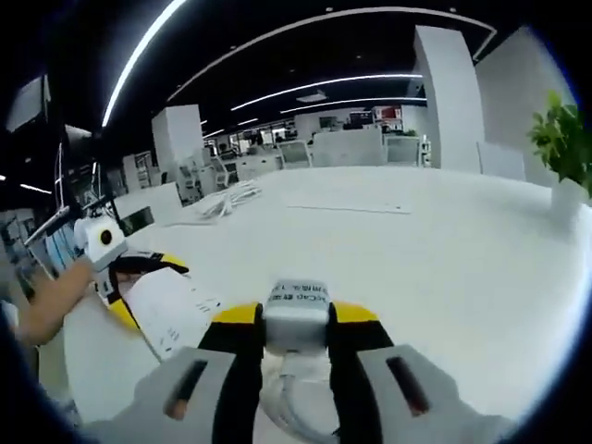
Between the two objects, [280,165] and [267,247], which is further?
[280,165]

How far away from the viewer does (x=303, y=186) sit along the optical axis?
672 millimetres

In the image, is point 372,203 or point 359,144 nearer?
point 372,203

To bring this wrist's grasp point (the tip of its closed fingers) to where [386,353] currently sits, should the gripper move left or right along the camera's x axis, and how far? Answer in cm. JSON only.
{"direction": "right", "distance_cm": 2.2}

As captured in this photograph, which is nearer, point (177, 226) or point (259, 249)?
point (259, 249)

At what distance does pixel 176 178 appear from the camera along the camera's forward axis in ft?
10.519

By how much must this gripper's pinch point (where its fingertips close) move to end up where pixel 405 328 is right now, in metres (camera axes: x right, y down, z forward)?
(0.086, 0.040, 0.006)

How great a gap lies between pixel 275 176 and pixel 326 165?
435 mm

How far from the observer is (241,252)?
1.014 feet

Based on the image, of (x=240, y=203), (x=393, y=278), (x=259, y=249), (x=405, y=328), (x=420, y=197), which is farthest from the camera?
(x=240, y=203)

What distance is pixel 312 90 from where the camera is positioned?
4.105 meters

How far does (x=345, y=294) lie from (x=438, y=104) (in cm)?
261.7

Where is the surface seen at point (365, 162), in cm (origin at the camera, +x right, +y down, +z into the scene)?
(43.4, -36.6, 111.6)

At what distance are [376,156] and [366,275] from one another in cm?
105.0

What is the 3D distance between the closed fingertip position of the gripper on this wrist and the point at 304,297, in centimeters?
2.9

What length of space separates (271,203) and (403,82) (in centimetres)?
498.1

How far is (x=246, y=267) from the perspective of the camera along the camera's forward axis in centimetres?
26.6

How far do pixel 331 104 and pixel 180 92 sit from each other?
3.635 m

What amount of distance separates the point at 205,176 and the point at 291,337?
3609mm

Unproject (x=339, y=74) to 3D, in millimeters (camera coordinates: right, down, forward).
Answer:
(989, -3276, 3368)

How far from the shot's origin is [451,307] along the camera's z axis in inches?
5.27

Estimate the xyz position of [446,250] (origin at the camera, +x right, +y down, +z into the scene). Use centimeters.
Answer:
(21.7, 4.2, 21.8)

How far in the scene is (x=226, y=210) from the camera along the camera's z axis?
50.7cm

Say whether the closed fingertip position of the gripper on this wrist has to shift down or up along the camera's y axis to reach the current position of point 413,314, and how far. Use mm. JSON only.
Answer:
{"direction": "down", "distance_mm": 33}

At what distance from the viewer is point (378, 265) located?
226mm

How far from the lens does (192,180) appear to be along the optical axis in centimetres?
322.5

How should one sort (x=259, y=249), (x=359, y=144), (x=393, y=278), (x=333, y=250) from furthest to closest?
(x=359, y=144) > (x=259, y=249) > (x=333, y=250) > (x=393, y=278)
